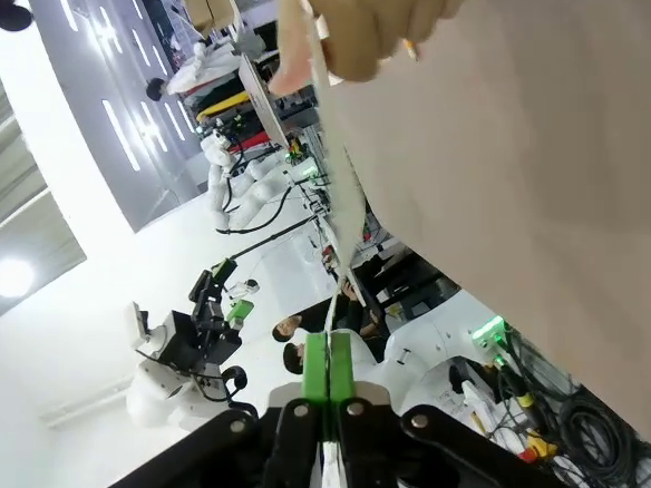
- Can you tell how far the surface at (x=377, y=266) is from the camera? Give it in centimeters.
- 334.1 cm
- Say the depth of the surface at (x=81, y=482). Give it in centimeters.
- 312.5 cm
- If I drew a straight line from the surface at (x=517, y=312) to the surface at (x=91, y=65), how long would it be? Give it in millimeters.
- 4788 mm
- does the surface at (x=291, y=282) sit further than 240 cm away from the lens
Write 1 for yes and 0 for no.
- 1
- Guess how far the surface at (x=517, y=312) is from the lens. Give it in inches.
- 16.5 in
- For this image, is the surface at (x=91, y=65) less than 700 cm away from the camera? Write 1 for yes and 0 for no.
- 1
